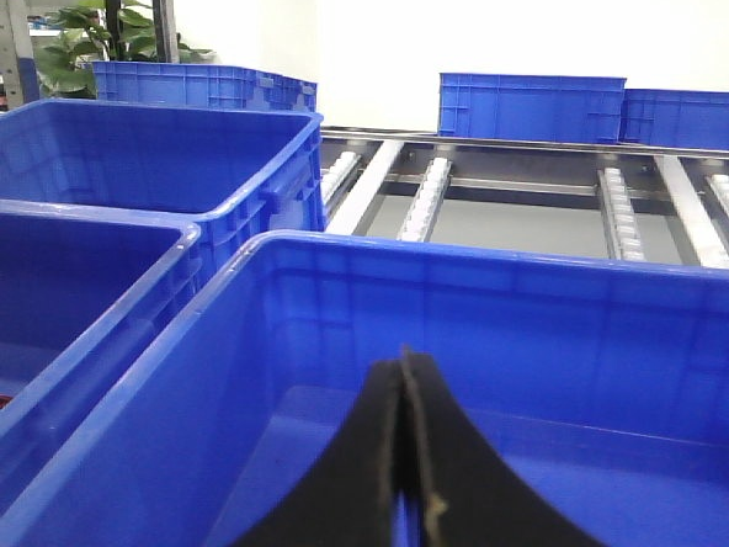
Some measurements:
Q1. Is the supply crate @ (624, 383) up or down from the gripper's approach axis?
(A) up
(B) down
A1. B

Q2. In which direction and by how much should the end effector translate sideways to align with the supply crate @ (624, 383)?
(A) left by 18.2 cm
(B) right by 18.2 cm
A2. B

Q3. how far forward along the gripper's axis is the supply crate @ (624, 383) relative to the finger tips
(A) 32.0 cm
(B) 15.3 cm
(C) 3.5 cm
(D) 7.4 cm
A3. A

